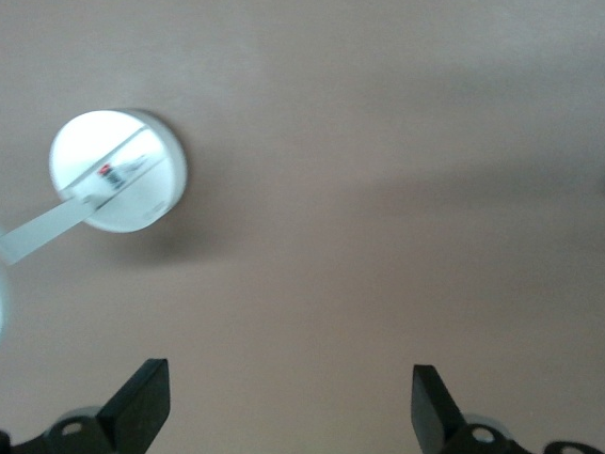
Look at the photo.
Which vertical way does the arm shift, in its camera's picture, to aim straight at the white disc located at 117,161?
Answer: Up.
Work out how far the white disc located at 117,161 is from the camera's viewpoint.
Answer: ~39.5cm.
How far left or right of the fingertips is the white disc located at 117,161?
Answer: Left: 18.1cm.
